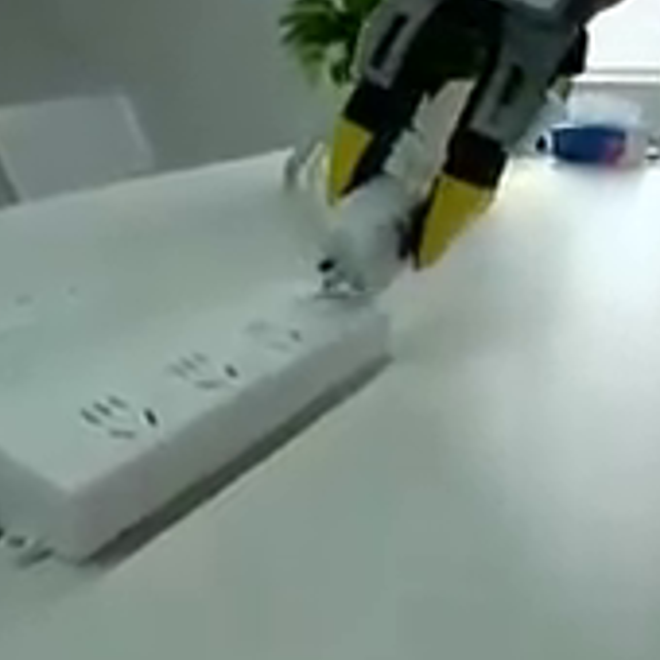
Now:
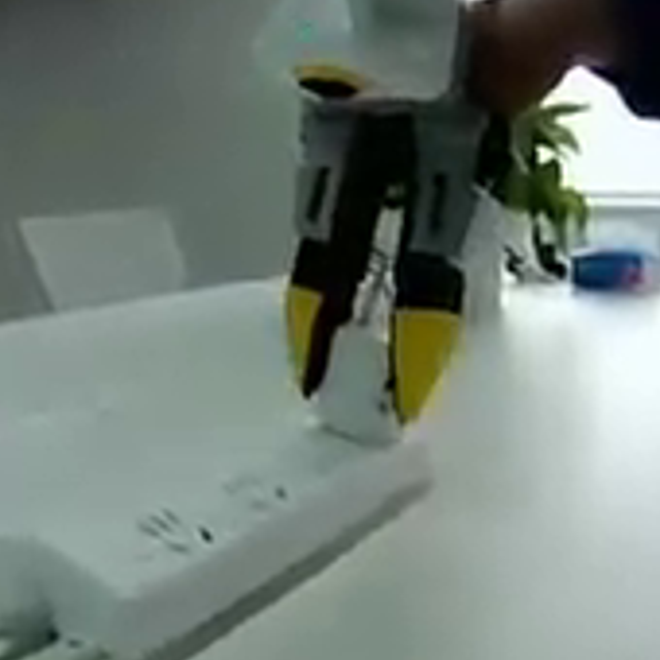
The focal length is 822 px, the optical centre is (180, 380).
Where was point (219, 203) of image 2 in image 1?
[178, 85]
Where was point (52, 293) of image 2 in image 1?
[16, 184]
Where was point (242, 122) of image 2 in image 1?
[201, 6]
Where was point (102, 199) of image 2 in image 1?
[62, 91]
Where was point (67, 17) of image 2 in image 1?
out of view
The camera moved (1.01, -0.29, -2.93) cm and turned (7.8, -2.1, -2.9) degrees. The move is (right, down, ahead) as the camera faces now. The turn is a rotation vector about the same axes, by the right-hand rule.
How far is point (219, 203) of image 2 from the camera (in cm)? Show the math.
In image 1: (178, 85)
Lens distortion: too large to triangulate
Depth by eye: about 298.5 cm
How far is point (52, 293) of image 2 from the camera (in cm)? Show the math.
In image 1: (16, 184)
Lens distortion: small
Corrected for the turn = (16, 184) rotated by (-7.8, 2.1, 2.9) degrees = (58, 293)
Parallax in x = 58 - 52 = 6 px, too small to triangulate
Depth by eye: about 148.2 cm
